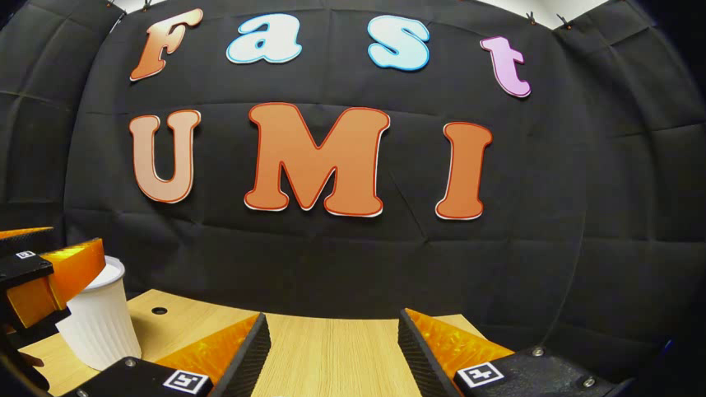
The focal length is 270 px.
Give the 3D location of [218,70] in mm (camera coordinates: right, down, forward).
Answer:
(-357, -401, 571)

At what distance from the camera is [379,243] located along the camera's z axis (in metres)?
0.650

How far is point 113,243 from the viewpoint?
0.607 meters

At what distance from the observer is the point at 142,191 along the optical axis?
1.938ft

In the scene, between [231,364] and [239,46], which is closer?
[231,364]

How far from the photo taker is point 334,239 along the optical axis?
64.5 cm

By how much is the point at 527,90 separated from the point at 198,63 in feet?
3.231

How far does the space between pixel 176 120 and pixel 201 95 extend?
10.5 centimetres

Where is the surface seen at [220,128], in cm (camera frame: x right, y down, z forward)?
(-33.6, -20.8, 59.5)

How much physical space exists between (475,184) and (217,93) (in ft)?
2.397

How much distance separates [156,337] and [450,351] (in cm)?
69.8

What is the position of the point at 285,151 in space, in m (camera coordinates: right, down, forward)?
(-0.158, -0.126, 0.603)

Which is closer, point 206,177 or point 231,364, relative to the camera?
point 231,364

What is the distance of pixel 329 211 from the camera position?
0.630 m

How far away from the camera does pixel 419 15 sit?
1.923 ft

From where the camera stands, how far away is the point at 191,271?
640 millimetres

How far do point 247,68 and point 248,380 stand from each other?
2.384 feet

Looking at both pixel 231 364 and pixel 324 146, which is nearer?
pixel 231 364

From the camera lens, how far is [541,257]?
0.666 meters

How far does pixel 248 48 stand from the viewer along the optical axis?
0.572 meters

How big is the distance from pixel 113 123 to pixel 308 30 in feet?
2.337
